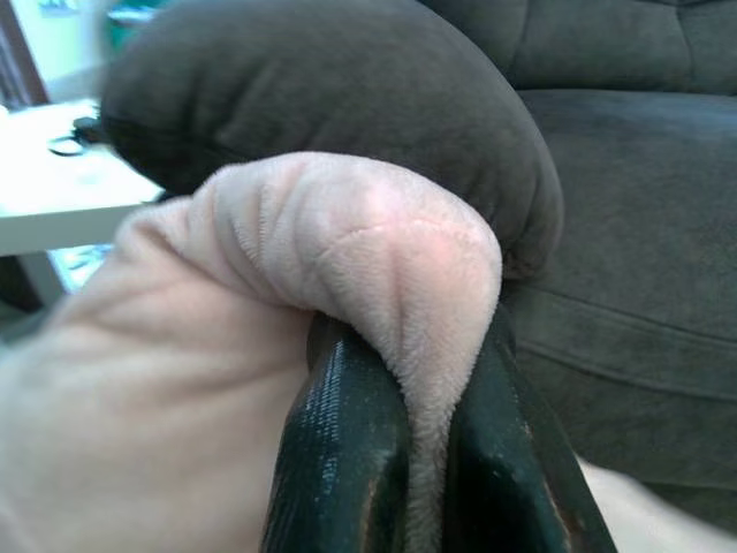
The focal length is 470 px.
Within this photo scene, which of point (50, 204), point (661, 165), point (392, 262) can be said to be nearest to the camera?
point (392, 262)

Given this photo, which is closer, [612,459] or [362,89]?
[362,89]

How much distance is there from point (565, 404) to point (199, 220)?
0.915 feet

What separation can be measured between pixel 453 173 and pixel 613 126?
319 millimetres

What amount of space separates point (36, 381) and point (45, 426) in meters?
0.013

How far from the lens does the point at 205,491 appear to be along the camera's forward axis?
10.3 cm

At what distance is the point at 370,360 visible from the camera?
0.062 m

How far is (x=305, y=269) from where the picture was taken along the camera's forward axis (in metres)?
0.071

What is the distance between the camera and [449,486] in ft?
0.194

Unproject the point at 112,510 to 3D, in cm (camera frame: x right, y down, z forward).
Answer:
(-5.6, 5.3, 10.2)

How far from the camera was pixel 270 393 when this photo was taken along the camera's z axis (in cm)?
10.7

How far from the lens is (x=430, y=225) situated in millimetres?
65

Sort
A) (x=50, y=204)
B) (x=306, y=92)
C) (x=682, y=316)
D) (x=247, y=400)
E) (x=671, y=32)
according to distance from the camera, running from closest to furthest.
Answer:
(x=247, y=400) → (x=306, y=92) → (x=682, y=316) → (x=50, y=204) → (x=671, y=32)

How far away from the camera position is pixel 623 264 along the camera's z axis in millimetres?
301

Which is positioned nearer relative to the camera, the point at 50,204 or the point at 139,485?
the point at 139,485

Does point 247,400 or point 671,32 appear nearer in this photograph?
point 247,400

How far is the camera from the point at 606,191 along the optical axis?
345 millimetres

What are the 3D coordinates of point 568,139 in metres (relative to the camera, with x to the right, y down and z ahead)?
(0.180, -0.118, 0.420)

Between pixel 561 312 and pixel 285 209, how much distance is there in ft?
0.824

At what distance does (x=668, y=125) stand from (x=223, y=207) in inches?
19.13

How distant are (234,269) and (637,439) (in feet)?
1.062

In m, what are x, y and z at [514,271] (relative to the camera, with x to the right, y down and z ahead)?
(0.076, 0.000, 0.246)

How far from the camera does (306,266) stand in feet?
0.232
